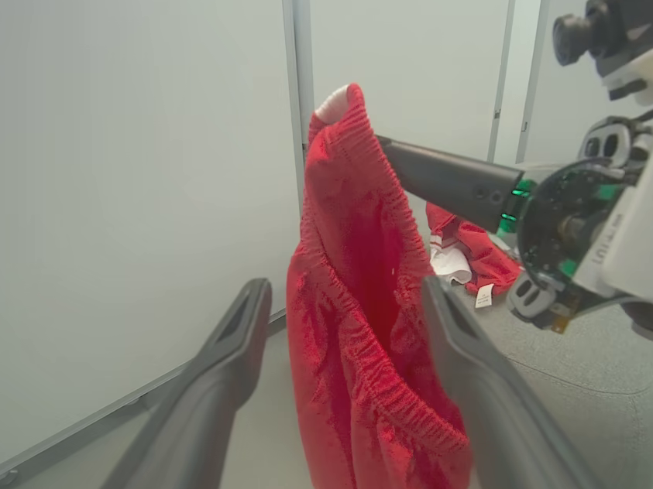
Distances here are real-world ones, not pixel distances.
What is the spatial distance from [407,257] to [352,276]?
0.025 meters

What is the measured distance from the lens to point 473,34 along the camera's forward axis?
1271 mm

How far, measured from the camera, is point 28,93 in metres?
0.540

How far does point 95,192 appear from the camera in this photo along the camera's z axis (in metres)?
0.633

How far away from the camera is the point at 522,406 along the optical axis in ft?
0.198

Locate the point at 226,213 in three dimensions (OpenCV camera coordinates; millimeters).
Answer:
(-209, -64, 819)

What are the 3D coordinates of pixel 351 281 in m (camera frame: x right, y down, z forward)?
(0.010, 0.015, 0.154)

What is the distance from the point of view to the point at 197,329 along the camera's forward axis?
83.8cm

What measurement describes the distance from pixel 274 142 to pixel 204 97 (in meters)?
0.183

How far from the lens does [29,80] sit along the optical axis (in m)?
0.537

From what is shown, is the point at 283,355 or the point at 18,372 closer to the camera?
the point at 18,372

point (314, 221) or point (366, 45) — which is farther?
point (366, 45)

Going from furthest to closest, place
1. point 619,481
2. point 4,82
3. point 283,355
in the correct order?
point 283,355, point 4,82, point 619,481

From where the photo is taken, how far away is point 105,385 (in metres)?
0.723

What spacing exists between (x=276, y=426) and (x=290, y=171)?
1.858 ft

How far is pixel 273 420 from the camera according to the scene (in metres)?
0.774

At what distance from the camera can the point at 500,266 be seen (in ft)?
1.582

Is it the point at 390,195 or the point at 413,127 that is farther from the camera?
the point at 413,127

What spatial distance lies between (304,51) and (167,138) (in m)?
0.368

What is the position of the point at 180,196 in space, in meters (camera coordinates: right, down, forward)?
(-0.275, -0.090, 0.738)

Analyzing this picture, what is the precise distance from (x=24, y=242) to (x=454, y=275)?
25.05 inches

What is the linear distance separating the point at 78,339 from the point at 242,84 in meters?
0.557

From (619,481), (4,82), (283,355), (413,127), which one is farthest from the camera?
(413,127)
